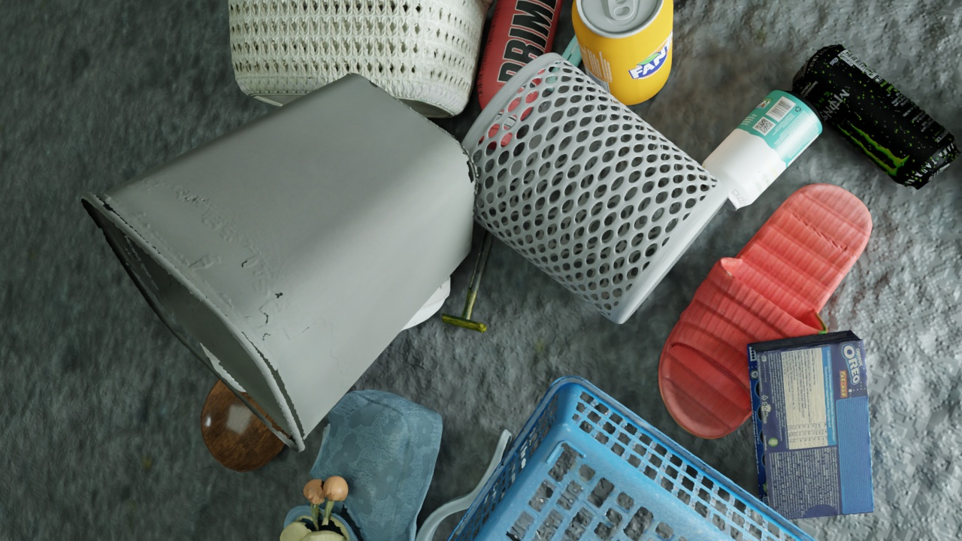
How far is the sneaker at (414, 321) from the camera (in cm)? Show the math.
Opposite edges: (215, 370), (449, 290)
Actual span parallel to the image plane ≈ 24.2 cm
Span in pixels = √((449 - 215)² + (370 - 290)²) = 247 px
Focal length ≈ 690 px
Distance from the camera = focal length × actual span / span in pixels = 690 × 24.2 / 247 = 67.6 cm
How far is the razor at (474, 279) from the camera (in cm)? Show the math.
Opposite edges: (486, 231), (479, 332)
Actual span parallel to the image plane ≈ 9.9 cm
Span in pixels = √((486 - 479)² + (332 - 231)²) = 101 px
Distance from the camera = focal length × actual span / span in pixels = 690 × 9.9 / 101 = 67.6 cm
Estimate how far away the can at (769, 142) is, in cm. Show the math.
Opposite edges: (814, 111), (728, 199)
Actual span parallel to the image plane ≈ 10.6 cm
Span in pixels = √((814 - 728)² + (199 - 111)²) = 123 px
Distance from the camera = focal length × actual span / span in pixels = 690 × 10.6 / 123 = 59.5 cm
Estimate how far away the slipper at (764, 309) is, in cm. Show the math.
Opposite edges: (855, 195), (669, 414)
Actual span parallel to the image plane ≈ 24.2 cm
Span in pixels = √((855 - 669)² + (414 - 195)²) = 287 px
Distance from the camera = focal length × actual span / span in pixels = 690 × 24.2 / 287 = 58.2 cm
